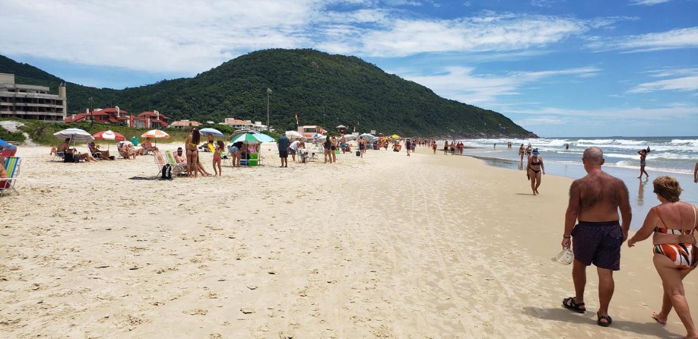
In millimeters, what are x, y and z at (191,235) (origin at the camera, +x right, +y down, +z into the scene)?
(-2163, 911, 5371)

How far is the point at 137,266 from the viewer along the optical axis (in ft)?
13.5

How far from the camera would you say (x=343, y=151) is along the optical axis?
31.3 m

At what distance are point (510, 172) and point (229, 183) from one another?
505 inches

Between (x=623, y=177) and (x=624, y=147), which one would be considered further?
(x=624, y=147)

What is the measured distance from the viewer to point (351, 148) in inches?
1586

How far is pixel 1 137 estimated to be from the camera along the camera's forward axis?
75.9ft

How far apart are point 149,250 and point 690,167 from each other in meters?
29.0

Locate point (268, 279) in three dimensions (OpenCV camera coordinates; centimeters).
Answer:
(-81, 111, 392)

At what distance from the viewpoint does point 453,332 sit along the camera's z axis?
3033 millimetres

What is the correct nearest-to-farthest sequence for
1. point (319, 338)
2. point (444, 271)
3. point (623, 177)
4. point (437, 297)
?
1. point (319, 338)
2. point (437, 297)
3. point (444, 271)
4. point (623, 177)

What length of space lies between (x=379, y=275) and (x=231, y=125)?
206 ft

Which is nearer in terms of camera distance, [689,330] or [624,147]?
[689,330]

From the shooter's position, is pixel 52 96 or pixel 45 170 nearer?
pixel 45 170

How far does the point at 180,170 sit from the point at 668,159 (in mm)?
33829

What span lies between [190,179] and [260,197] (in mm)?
3774

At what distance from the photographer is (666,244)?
9.62 feet

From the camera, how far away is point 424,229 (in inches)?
249

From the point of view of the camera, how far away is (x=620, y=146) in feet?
196

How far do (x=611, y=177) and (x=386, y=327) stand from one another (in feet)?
7.13

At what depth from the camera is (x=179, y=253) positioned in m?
4.62

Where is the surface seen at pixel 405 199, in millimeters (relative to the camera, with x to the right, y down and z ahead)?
(1352, 718, 9266)

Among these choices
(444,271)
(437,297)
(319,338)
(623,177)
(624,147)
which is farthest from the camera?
(624,147)
